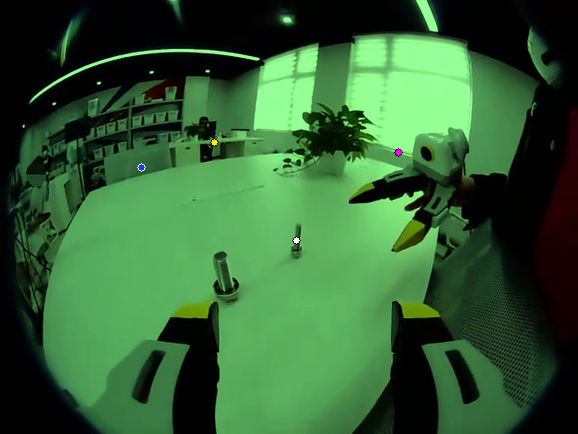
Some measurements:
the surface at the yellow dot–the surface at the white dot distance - 2.99m
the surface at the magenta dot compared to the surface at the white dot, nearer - the surface at the white dot
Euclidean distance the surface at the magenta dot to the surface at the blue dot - 2.61m
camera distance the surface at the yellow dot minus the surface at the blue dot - 1.91m
